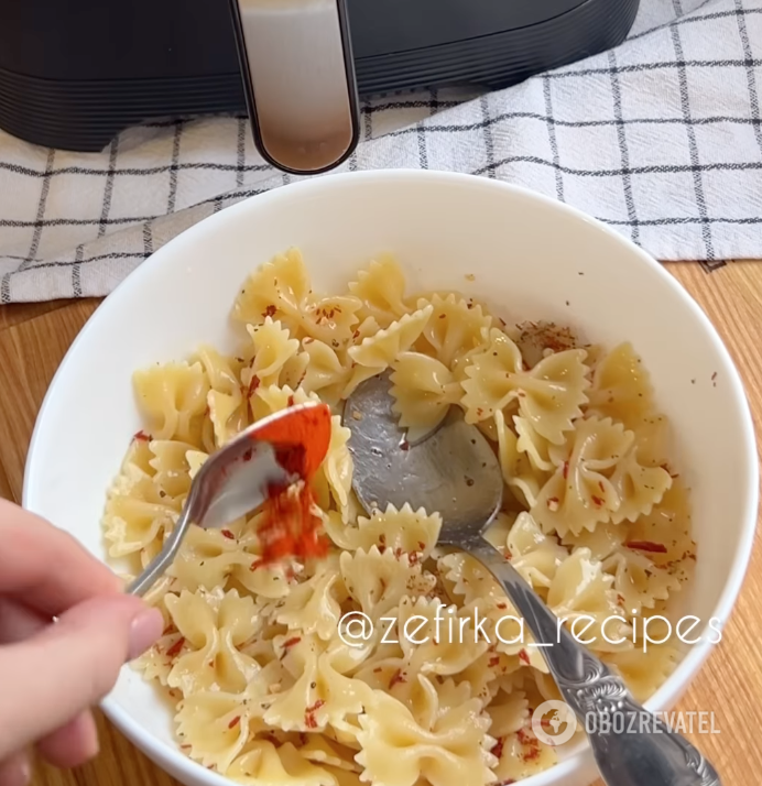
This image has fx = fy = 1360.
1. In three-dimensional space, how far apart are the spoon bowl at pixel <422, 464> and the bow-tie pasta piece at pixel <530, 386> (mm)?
42 mm
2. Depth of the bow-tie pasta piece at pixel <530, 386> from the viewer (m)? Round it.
0.43 m
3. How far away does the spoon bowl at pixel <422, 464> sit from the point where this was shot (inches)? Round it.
17 in
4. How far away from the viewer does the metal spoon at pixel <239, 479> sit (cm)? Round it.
38 cm
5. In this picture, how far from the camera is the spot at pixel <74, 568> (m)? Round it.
0.33 m
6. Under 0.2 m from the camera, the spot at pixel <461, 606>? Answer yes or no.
no
